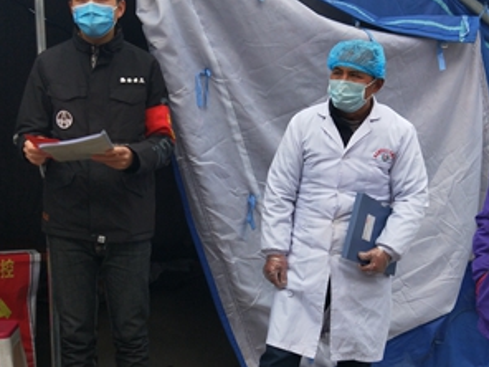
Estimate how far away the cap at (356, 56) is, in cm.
274.0
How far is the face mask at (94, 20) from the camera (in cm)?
250.0
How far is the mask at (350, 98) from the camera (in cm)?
266.0
